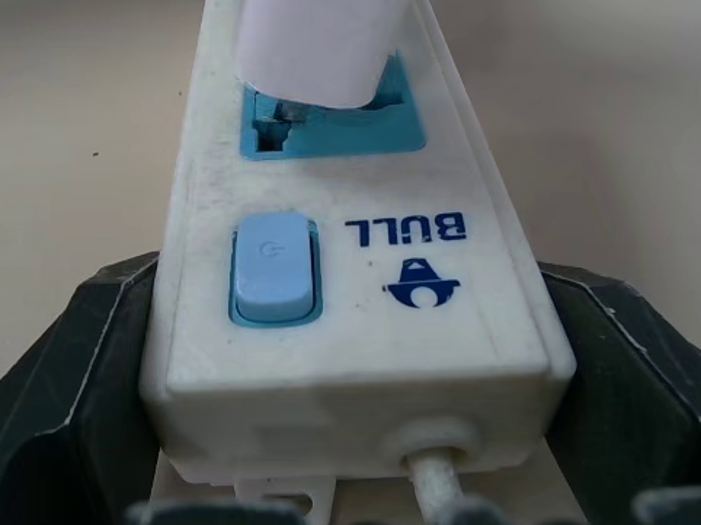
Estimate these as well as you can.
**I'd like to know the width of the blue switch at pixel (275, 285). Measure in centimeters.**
1.1

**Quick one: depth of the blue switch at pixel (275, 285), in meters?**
0.074

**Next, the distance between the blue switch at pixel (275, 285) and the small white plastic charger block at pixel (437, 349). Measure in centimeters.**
2.2

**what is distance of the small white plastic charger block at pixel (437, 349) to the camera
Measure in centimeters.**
7.0

